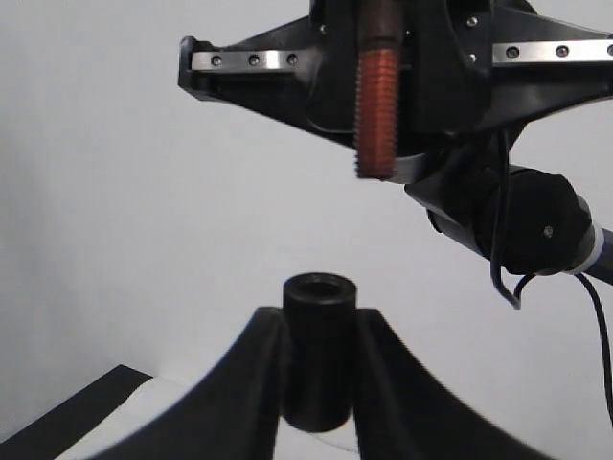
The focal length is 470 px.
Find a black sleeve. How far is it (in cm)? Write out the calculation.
Pixel: (321, 359)
Edge pixels: (320, 272), (320, 432)
Size in pixels = 432 - 272 = 160 px
Real size ≈ 3.6 cm
Distance from the camera = focal length × real size / size in pixels = 470 × 3.6 / 160 = 10.6 cm
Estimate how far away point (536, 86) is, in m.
0.161
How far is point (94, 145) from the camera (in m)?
0.768
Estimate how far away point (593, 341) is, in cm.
64.8
